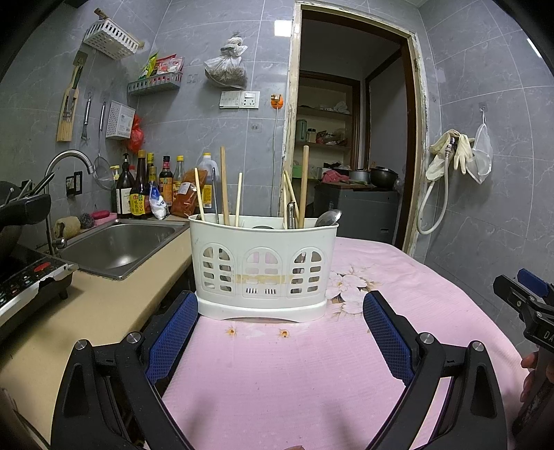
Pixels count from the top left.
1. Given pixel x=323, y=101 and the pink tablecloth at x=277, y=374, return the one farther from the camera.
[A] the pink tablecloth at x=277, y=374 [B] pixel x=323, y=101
B
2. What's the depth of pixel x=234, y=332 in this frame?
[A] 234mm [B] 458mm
A
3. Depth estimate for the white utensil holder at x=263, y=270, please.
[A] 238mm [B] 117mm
A
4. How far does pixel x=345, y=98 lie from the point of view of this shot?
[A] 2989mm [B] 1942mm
B
